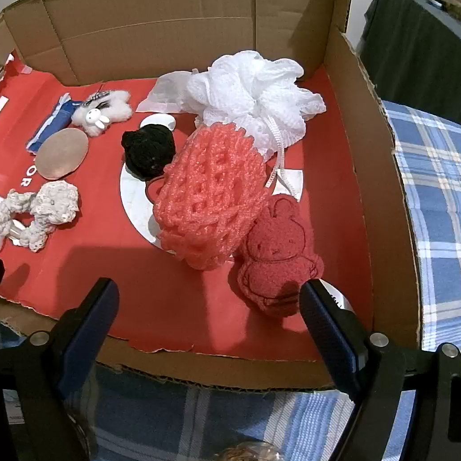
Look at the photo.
With the camera as the reference point, is the blue plaid cloth seen at (161, 434) farther or closer than the cardboard box seen at (151, 16)?

Closer.

When the blue plaid cloth seen at (161, 434) is the comparison point, does the black pompom sit farther from the camera or closer to it?

Farther.

Compared to the black pompom, which way vertically is the blue plaid cloth seen at (161, 434) in the image, down or up?

Down.

Which way should someone move the black pompom so it appears centred left-to-right in the photo, with the camera unchanged?

Right.

